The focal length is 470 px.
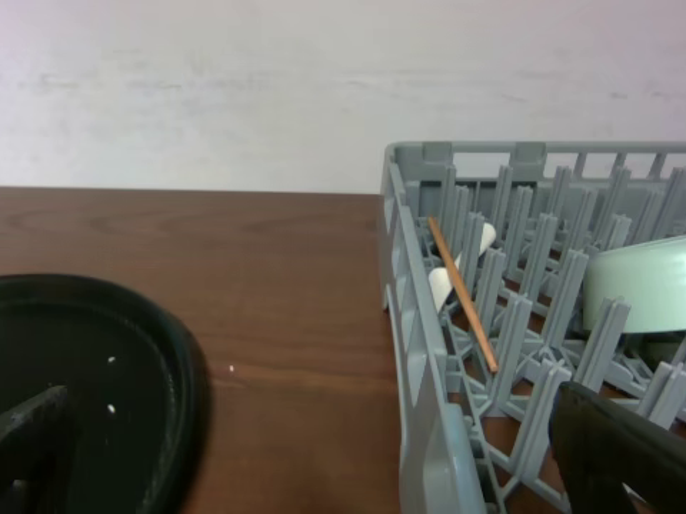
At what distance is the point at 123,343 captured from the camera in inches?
14.01

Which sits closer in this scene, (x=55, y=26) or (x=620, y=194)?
(x=620, y=194)

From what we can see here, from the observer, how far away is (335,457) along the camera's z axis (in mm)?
280

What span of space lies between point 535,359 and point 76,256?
0.45 metres

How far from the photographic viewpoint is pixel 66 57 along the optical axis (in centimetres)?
55.3

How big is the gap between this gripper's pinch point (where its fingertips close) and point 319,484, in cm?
19.5

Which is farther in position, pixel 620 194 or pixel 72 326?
pixel 620 194

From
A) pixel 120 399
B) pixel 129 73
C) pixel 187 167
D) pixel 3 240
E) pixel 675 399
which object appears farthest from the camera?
pixel 187 167

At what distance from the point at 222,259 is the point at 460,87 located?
1.117 feet

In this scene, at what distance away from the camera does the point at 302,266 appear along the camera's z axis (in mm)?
470

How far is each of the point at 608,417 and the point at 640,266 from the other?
246 mm

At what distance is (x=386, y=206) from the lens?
430 millimetres

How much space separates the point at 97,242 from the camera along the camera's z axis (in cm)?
50.3

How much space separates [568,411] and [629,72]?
1.917 ft

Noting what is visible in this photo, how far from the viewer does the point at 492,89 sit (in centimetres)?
55.1

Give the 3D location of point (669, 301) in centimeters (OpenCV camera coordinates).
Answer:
(18.1, 2.5, 26.7)

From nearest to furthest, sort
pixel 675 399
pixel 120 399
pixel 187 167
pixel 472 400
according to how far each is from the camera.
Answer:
pixel 675 399
pixel 472 400
pixel 120 399
pixel 187 167

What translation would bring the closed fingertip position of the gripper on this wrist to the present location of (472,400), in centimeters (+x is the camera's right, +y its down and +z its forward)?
(8.3, 5.1, 18.7)

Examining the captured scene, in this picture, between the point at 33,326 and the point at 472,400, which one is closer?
the point at 472,400

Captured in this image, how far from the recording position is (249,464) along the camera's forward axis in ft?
0.90

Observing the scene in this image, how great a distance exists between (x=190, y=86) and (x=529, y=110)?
1.352 feet

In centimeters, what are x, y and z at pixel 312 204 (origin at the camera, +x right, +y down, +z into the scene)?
(-4.0, -6.7, 59.5)

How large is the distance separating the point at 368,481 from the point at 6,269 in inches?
16.60

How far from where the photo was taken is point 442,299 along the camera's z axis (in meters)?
0.37

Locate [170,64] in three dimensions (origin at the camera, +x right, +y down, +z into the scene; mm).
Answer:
(-211, -235, 551)

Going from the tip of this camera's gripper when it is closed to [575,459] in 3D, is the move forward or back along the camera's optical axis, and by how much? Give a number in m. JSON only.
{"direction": "back", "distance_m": 0.017}

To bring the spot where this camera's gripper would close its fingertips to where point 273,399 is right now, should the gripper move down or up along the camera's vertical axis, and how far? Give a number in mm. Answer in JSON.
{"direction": "down", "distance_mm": 64}
